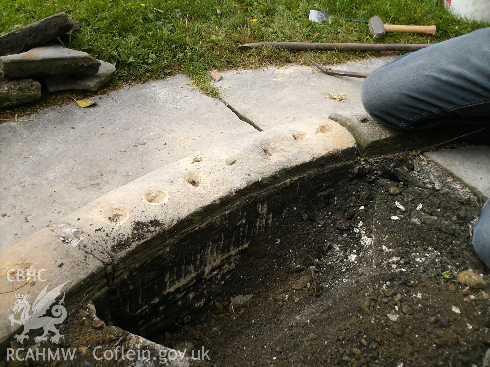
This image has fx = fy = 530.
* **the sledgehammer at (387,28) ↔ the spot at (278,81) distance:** 0.68m.
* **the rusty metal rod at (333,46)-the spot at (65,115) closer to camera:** The spot at (65,115).
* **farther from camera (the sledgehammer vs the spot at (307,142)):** The sledgehammer.
